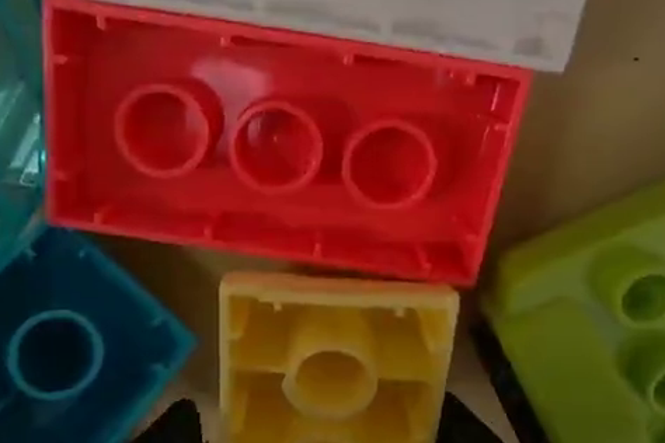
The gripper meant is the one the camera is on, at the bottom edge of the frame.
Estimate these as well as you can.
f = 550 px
Sighting down the gripper, is the red brick near (x=275, y=143) within 3 cm of that line?

no

How much more forward travel do the fingers need to be level with the red brick near (x=275, y=143)? [cm] A rough figure will do.

approximately 1 cm

